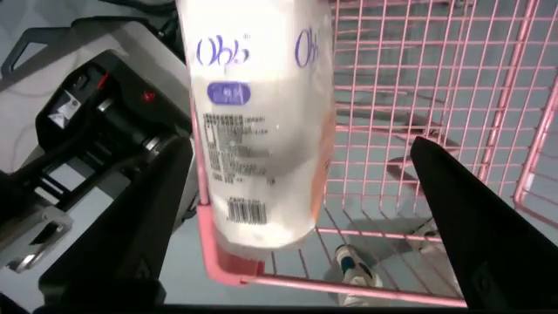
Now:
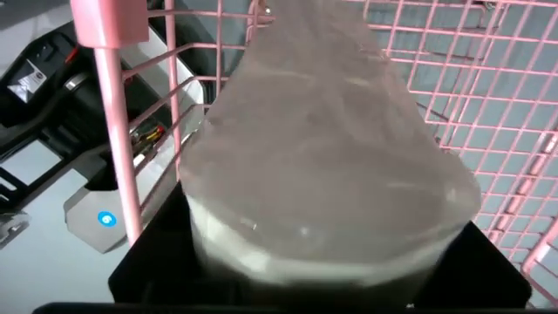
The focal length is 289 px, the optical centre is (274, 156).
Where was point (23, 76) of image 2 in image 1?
[61, 105]
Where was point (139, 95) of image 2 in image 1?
[160, 109]
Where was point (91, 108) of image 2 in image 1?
[119, 126]
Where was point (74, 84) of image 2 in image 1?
[103, 108]
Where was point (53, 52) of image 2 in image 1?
[87, 81]
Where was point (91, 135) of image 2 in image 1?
[120, 149]
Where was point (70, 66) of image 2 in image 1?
[100, 92]
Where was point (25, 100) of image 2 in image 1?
[62, 126]
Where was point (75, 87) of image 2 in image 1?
[105, 110]
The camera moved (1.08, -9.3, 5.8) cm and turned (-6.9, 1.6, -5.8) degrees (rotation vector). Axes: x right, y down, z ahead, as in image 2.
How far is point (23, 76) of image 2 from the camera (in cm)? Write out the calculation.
Same point in image 1: (61, 105)
Lens distortion: small
Without the rotation = (61, 105) rotated by (6.9, -1.6, 5.8) degrees = (49, 43)
Parallax in y = 43 - 76 = -33 px
Pixels from centre = 43 - 156 = -113 px
Depth = (focal length * move down - pixels from centre * move ahead) / parallax = (289 * (-9.3) - (-113) * 5.8) / (-33) = (-2687.7 - (-655.4)) / (-33) = -2032.3 / (-33) = 61.6 cm
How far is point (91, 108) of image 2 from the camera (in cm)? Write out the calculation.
Same point in image 1: (119, 126)
Lens distortion: small
Without the rotation = (119, 126) rotated by (6.9, -1.6, 5.8) degrees = (110, 73)
Parallax in y = 73 - 108 = -35 px
Pixels from centre = 73 - 156 = -83 px
Depth = (focal length * move down - pixels from centre * move ahead) / parallax = (289 * (-9.3) - (-83) * 5.8) / (-35) = (-2687.7 - (-481.4)) / (-35) = -2206.3 / (-35) = 63.0 cm
